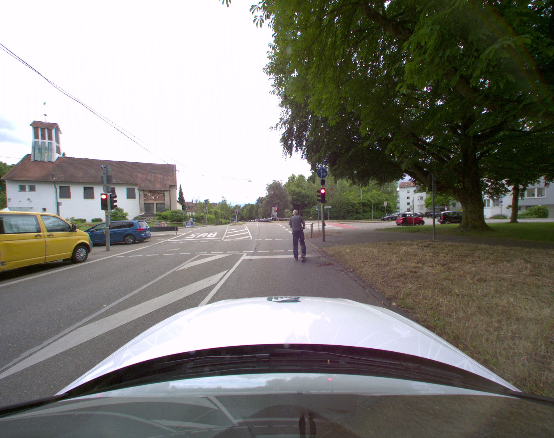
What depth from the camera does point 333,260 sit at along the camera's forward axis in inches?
278

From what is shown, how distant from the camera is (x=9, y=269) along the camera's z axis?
5.74 meters

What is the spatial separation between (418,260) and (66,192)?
177 feet

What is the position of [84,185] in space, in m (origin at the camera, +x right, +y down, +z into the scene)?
(-36.78, -6.03, 38.82)

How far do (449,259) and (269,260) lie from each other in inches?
206

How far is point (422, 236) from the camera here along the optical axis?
38.8 ft

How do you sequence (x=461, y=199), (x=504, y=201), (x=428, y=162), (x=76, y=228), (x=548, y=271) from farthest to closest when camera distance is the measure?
1. (x=504, y=201)
2. (x=428, y=162)
3. (x=461, y=199)
4. (x=76, y=228)
5. (x=548, y=271)

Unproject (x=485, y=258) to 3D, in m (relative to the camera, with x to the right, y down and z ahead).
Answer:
(4.93, 0.95, 5.00)

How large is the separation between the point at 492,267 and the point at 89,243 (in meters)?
12.8

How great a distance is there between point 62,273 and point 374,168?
17384 mm

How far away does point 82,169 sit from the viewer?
133ft

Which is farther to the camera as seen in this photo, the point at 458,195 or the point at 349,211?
the point at 349,211

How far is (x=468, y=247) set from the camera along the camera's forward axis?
6.44 meters

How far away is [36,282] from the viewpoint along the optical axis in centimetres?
543

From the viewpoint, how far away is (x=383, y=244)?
8132 mm

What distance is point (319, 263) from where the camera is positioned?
696 cm

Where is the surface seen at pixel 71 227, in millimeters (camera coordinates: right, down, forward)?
(-7651, 357, 7590)

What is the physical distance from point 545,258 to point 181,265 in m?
9.23

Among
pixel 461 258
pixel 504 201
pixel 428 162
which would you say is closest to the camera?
pixel 461 258

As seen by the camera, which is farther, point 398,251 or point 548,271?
point 398,251

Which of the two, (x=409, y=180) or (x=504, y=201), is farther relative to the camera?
(x=504, y=201)

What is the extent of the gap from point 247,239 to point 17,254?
10082 millimetres

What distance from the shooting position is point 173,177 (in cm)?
4679
